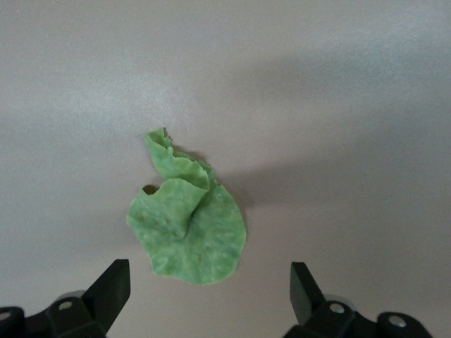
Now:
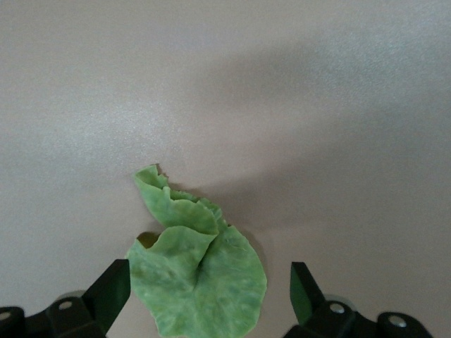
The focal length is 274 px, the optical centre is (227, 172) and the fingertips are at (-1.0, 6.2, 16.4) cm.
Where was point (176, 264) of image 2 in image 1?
[172, 211]
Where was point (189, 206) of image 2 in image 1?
[188, 164]
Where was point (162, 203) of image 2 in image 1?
[165, 160]
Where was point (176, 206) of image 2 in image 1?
[177, 163]
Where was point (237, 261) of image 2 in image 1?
[222, 215]
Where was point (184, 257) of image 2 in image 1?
[179, 205]
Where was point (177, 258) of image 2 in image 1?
[173, 205]
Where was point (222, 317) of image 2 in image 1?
[206, 263]
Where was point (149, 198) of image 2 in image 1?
[155, 155]
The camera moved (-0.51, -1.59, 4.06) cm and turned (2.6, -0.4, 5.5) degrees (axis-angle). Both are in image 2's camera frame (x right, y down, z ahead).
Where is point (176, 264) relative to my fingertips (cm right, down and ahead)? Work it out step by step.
Same point in image 1: (172, 211)
Lens distortion: small
With the camera's turn undone = (172, 211) rotated by (-2.6, 0.4, -5.5) degrees = (178, 229)
Disparity in y = 229 − 264 = -35 px
Pixels from centre = 229 − 172 = 57 px
Depth = (focal length × move down − pixels from centre × move ahead) ÷ disparity = (274 × (-1.59) − 57 × 4.06) ÷ (-35) = (-435.66 − 231.42) ÷ (-35) = -667.08 ÷ (-35) = 19.1 cm
Right of the camera = (x − centre x) × depth ÷ focal length = (176 − 227) × 19.1 ÷ 274 = -3.6 cm
Down from the camera = (y − centre y) × depth ÷ focal length = (264 − 172) × 19.1 ÷ 274 = 6.4 cm
Offset = (right, down, depth) − fingertips = (-3.6, 6.4, 19.1) − (-1.0, 6.2, 16.4) = (-2.6, 0.2, 2.7) cm
If I closed now, would that point be between the fingertips? no
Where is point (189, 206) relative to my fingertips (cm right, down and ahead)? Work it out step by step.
Same point in image 1: (188, 164)
Lens distortion: small
With the camera's turn undone = (188, 164) rotated by (-2.6, 0.4, -5.5) degrees = (190, 180)
Disparity in y = 180 − 206 = -26 px
Pixels from centre = 180 − 172 = 8 px
Depth = (focal length × move down − pixels from centre × move ahead) ÷ disparity = (274 × (-1.59) − 8 × 4.06) ÷ (-26) = (-435.66 − 32.48) ÷ (-26) = -468.14 ÷ (-26) = 18.0 cm
Right of the camera = (x − centre x) × depth ÷ focal length = (189 − 227) × 18.0 ÷ 274 = -2.5 cm
Down from the camera = (y − centre y) × depth ÷ focal length = (206 − 172) × 18.0 ÷ 274 = 2.2 cm
Offset = (right, down, depth) − fingertips = (-2.5, 2.2, 18.0) − (-1.0, 6.2, 16.4) = (-1.5, -4.0, 1.6) cm
If I closed now, would that point be between the fingertips? no
